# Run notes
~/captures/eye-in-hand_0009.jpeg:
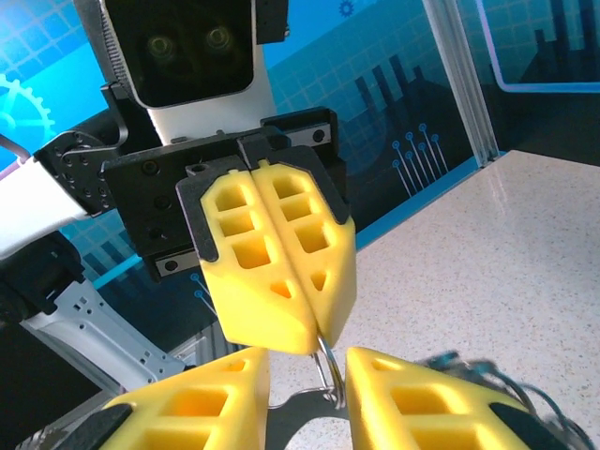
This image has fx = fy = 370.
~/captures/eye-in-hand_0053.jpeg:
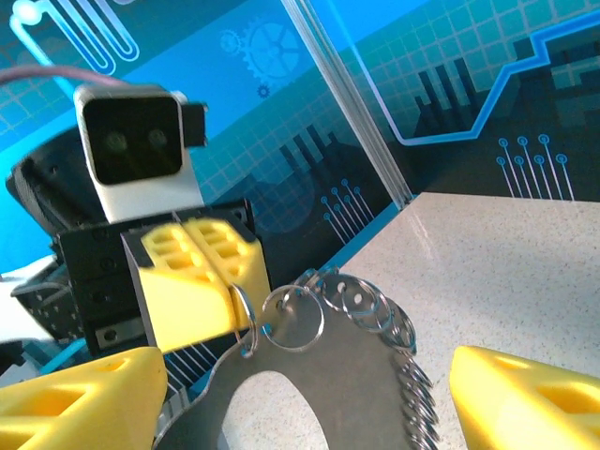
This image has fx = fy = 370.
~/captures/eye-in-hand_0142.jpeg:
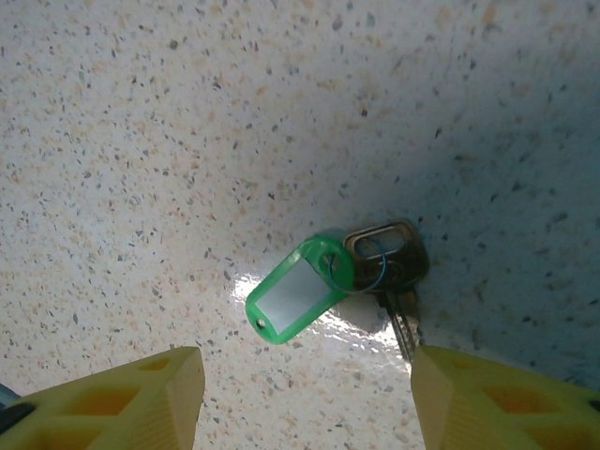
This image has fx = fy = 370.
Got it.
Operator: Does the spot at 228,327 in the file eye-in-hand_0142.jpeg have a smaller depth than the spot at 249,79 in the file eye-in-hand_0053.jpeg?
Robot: Yes
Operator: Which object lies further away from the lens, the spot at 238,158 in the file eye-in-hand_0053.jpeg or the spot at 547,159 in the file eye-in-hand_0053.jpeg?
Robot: spot at 238,158 in the file eye-in-hand_0053.jpeg
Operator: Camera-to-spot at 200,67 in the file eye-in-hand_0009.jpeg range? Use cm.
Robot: 12.3
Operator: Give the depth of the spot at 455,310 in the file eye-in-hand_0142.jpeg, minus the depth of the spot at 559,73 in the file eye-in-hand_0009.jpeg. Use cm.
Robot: -50.7
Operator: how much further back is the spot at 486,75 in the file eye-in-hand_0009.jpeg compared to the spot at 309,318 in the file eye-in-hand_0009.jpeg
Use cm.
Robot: 66.2
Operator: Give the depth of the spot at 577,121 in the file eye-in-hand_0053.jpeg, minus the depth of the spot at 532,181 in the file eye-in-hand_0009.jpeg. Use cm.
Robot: -15.0
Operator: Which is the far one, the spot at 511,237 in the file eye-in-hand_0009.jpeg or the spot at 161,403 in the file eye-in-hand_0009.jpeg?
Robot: spot at 511,237 in the file eye-in-hand_0009.jpeg
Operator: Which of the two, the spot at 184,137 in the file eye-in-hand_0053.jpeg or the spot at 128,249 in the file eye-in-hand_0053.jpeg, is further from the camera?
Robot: spot at 184,137 in the file eye-in-hand_0053.jpeg
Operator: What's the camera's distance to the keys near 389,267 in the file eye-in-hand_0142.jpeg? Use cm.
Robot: 11.1
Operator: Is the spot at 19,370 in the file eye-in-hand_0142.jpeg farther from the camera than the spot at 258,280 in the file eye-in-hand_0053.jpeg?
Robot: Yes
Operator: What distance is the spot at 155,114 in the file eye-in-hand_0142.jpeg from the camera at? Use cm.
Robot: 14.0
